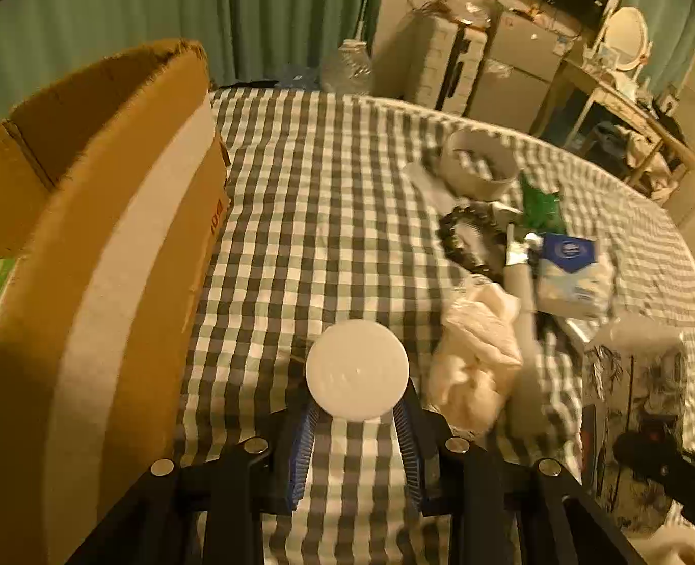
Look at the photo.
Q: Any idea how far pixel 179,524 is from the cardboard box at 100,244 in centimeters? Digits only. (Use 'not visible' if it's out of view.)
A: 8.8
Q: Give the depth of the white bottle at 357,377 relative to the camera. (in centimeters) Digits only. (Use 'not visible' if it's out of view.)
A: 8.9
